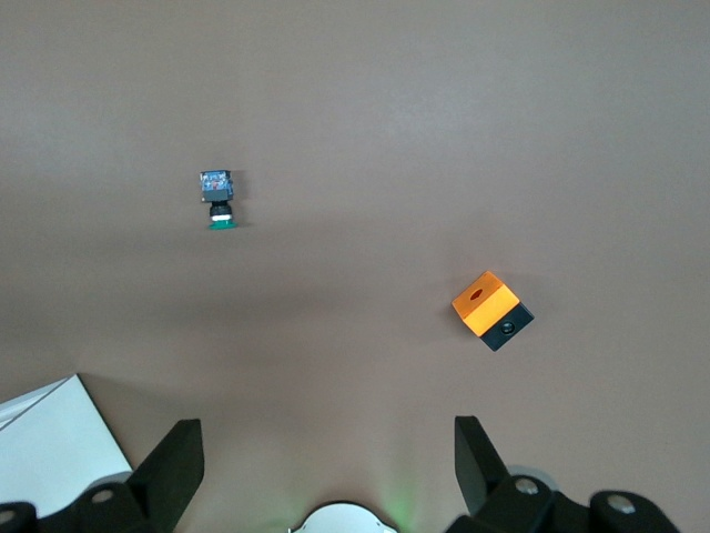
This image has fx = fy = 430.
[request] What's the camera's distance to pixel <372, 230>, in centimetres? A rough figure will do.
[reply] 61 centimetres
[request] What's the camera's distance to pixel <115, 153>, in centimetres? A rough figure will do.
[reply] 59 centimetres
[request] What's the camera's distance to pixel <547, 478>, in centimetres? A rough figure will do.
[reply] 72 centimetres
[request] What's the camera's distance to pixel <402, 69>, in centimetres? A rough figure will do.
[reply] 56 centimetres
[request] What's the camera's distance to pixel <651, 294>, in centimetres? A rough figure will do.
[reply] 64 centimetres
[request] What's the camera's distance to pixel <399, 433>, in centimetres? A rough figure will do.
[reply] 70 centimetres
